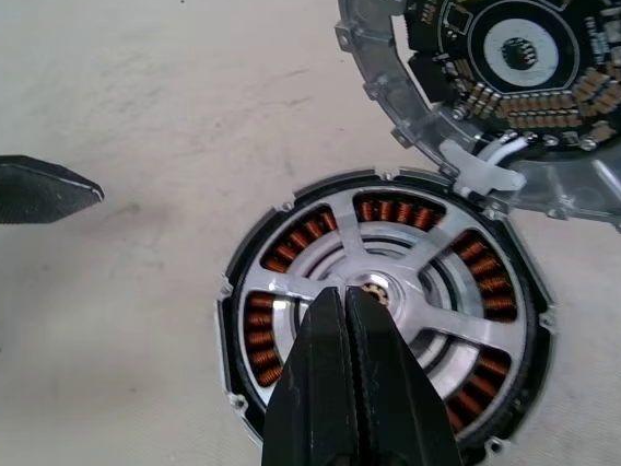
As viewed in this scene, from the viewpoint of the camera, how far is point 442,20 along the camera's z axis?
99 mm

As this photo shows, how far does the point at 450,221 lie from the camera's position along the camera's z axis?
0.12 meters

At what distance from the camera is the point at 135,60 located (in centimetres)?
26.1

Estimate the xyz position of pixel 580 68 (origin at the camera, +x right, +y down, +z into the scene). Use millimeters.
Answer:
(53, -32, 86)

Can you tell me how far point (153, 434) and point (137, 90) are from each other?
0.19 metres

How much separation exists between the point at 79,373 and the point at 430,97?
0.15m

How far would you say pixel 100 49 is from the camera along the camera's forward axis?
278 millimetres

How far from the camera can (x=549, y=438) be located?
116 mm

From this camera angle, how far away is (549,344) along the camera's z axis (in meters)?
0.11

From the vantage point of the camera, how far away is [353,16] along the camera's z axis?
0.357ft

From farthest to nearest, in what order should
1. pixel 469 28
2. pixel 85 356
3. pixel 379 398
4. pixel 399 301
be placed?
pixel 85 356 > pixel 399 301 > pixel 469 28 > pixel 379 398

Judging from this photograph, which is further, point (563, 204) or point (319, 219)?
point (319, 219)

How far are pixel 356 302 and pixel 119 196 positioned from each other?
148 mm

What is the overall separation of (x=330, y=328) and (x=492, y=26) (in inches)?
2.82

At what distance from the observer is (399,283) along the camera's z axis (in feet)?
0.39

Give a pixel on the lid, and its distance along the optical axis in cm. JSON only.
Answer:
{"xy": [519, 85], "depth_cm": 9.7}

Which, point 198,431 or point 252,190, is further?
point 252,190

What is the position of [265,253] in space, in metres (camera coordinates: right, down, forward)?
(-0.014, 0.006, 0.130)

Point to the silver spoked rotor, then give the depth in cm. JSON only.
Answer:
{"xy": [432, 251], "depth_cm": 12.3}
